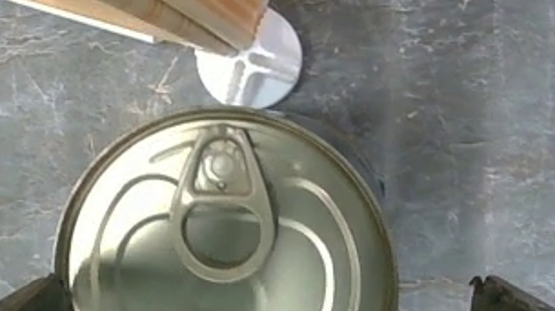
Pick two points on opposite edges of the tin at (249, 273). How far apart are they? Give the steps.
Actual size ≈ 6.7 cm
Endpoints: (73, 310), (390, 244)
Size in the image = √((390 - 73)² + (310 - 244)²) = 324 px
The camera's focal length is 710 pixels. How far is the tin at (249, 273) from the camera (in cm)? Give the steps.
Depth = focal length × actual size / size in the image = 710 × 6.7 / 324 = 14.7 cm
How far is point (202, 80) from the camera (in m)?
0.248
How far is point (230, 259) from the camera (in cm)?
14.4
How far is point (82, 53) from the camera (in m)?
0.255
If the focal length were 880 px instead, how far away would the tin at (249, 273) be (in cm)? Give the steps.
Depth = focal length × actual size / size in the image = 880 × 6.7 / 324 = 18.2 cm
